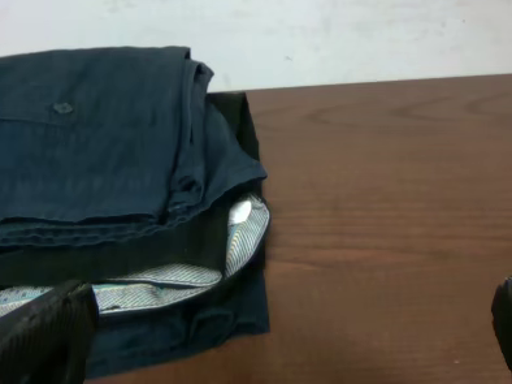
**Question:** If the photo were rotated 180 degrees, which side would the cloth near (61, 149) end up on, left or right?
[A] right [B] left
**Answer:** [A]

**Question:** Suppose you trimmed away the left half of the picture. Would most of the cloth near (61, 149) remain?
[A] yes [B] no
**Answer:** [B]

